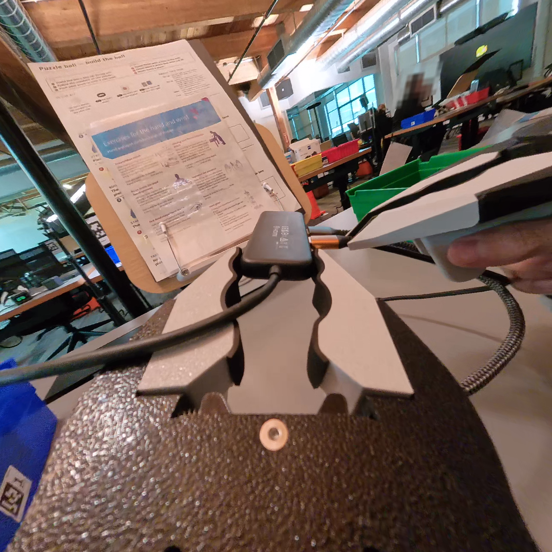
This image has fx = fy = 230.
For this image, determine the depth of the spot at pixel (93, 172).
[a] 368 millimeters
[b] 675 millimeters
a
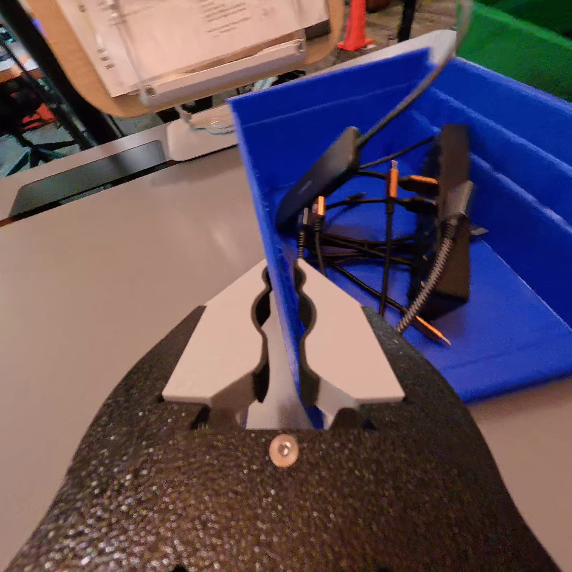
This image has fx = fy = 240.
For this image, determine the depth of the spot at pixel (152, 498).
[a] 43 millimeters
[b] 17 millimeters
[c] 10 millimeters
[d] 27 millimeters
a
